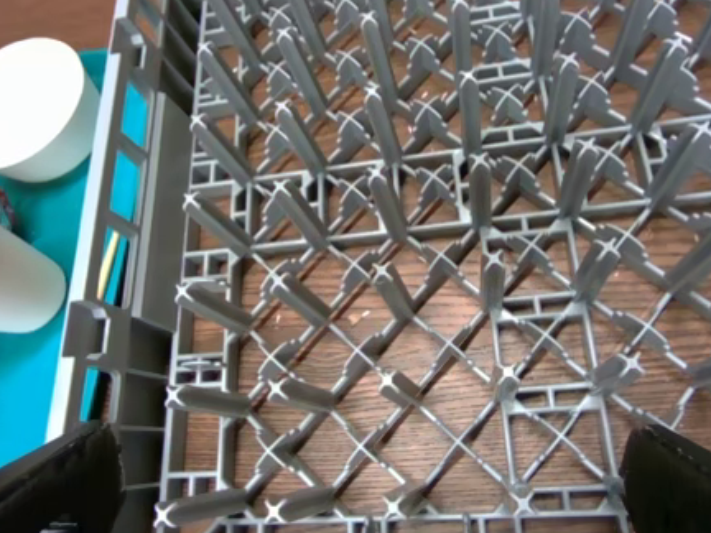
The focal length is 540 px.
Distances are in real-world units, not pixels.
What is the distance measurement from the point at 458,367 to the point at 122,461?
20.0 cm

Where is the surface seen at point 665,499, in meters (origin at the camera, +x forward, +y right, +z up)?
(0.081, 0.048, -0.036)

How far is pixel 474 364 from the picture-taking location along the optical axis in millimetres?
311

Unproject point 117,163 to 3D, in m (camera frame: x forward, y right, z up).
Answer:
(0.434, -0.192, 0.083)

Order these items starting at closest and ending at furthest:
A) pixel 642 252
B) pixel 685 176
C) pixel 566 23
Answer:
pixel 685 176 → pixel 642 252 → pixel 566 23

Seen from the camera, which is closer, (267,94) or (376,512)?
(376,512)

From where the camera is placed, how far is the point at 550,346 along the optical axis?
30.4 cm

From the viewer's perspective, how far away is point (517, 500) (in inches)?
11.11

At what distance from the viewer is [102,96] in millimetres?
324

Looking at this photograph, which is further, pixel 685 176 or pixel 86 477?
pixel 685 176

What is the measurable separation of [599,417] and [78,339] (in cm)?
28.3

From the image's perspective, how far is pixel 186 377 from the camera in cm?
35.3

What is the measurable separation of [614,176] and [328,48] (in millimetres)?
233

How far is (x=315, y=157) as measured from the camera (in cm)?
35.6

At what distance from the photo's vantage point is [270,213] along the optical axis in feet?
1.189

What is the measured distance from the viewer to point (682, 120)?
32.9 cm

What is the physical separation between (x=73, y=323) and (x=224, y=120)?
20.4 centimetres
